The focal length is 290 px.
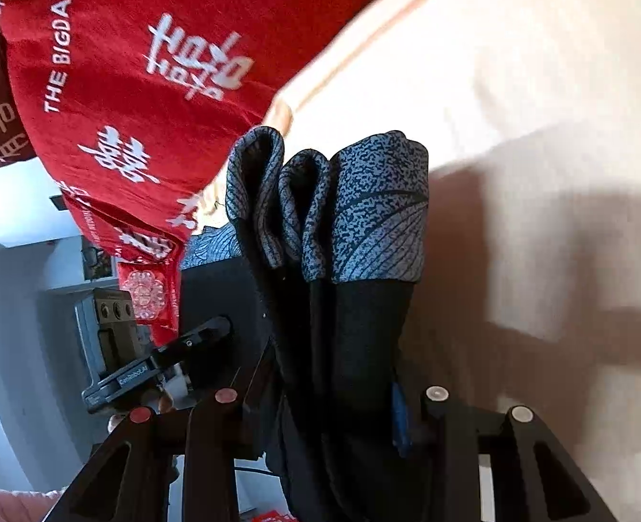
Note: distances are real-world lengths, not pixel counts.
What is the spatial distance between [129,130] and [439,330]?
0.568 m

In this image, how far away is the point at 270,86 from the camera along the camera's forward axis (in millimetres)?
330

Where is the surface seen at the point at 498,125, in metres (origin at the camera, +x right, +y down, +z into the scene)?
(0.103, -0.079, 0.134)

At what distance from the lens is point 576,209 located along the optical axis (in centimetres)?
9.8

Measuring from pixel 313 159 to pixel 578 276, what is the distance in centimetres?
13.1

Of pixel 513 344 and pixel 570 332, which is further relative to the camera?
pixel 513 344

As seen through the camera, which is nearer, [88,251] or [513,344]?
[513,344]

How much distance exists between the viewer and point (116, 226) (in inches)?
39.72

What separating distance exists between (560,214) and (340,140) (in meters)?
0.215

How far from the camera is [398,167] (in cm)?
9.2

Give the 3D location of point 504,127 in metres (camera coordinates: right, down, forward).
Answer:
(0.105, -0.077, 0.131)

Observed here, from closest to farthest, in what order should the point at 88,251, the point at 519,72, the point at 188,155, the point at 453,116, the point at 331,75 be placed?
the point at 519,72
the point at 453,116
the point at 331,75
the point at 188,155
the point at 88,251

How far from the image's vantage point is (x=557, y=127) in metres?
0.102

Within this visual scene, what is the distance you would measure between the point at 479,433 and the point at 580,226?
0.108 metres

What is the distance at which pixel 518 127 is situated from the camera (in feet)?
0.405

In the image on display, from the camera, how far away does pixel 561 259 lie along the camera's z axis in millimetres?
106

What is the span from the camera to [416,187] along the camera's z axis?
94mm

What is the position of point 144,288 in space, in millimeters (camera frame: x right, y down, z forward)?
(-1088, 164, 1565)

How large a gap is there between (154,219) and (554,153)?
3.323ft

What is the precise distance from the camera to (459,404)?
6.8 cm

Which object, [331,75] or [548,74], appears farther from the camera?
[331,75]

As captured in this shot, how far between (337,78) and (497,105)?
0.187 meters

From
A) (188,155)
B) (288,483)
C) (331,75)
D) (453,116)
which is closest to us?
(288,483)
